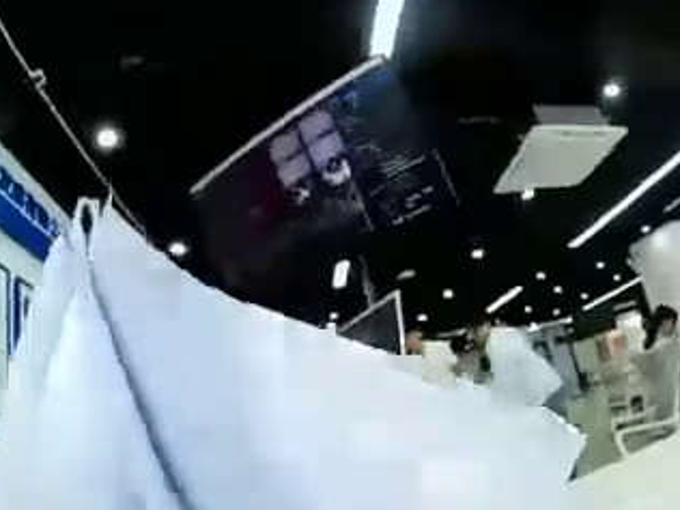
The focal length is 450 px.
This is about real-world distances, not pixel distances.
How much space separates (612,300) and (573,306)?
2.083 ft

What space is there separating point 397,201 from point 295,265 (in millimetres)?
265

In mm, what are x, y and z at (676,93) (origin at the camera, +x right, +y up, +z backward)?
(2804, 1521, -2903)

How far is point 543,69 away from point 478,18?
0.731m

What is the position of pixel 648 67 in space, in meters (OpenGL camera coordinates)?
(2.323, 1.563, -2.691)

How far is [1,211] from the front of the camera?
5.702ft

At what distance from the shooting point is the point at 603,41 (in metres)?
2.508

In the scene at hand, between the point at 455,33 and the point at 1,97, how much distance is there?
100.82 inches

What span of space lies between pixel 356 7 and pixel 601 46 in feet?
5.692

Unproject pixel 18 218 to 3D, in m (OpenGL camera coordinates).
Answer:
(-1.649, 0.258, -1.907)

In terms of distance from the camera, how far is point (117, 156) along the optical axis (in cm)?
286.2

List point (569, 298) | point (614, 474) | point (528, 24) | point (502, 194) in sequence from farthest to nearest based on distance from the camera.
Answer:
1. point (569, 298)
2. point (502, 194)
3. point (528, 24)
4. point (614, 474)

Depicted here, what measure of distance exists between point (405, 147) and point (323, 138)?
0.590ft

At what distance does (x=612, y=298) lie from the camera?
5.326m

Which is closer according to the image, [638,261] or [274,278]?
[274,278]

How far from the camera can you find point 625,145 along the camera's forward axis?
3.614m

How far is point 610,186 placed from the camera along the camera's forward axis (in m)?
4.285

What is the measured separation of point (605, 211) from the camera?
4.819 m

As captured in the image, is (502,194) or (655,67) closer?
(655,67)

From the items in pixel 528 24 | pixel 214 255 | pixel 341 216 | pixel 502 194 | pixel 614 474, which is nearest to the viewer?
pixel 614 474

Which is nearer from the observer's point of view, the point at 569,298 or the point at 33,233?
the point at 33,233

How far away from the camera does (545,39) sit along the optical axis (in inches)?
99.27

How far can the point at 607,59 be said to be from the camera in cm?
266.1
